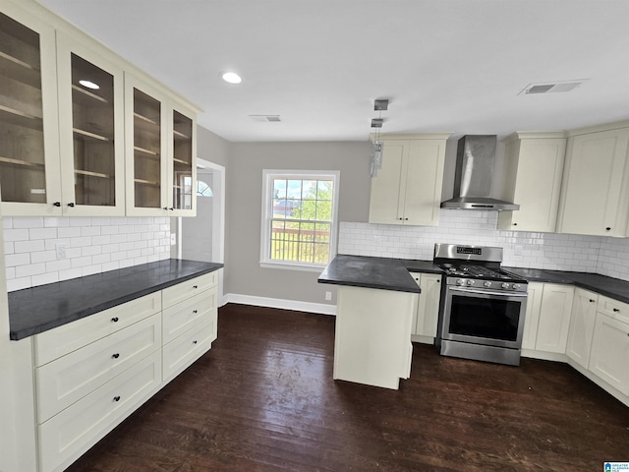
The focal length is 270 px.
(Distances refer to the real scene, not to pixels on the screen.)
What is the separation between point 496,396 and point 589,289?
4.73ft

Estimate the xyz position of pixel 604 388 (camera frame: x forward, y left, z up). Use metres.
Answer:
(2.47, -2.69, -1.41)

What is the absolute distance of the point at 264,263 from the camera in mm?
4125

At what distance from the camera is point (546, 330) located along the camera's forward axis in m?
2.91

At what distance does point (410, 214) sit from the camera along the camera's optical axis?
11.1 ft

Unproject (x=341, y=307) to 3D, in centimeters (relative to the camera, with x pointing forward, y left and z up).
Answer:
(238, -24, -63)

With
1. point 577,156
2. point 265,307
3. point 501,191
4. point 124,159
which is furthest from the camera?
point 265,307

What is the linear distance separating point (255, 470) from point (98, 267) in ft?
6.22

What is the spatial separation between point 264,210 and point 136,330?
2526 millimetres

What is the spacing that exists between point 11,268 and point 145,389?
1.16 metres

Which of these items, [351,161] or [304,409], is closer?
[304,409]

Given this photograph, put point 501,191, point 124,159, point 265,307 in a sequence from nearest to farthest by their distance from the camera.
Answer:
1. point 124,159
2. point 501,191
3. point 265,307

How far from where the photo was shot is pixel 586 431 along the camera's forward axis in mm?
1976

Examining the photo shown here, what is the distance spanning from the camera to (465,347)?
9.68ft

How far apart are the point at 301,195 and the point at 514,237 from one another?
2.89 meters

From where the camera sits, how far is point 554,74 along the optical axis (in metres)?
1.79

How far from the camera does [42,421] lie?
51.5 inches

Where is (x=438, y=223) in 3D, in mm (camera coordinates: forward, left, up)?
(3500, -1631, 161)

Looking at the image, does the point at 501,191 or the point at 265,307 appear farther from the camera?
the point at 265,307

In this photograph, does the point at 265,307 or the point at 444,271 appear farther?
the point at 265,307

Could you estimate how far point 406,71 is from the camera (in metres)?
1.82

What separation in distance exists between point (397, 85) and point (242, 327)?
10.2 ft

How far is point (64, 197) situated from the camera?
159 centimetres
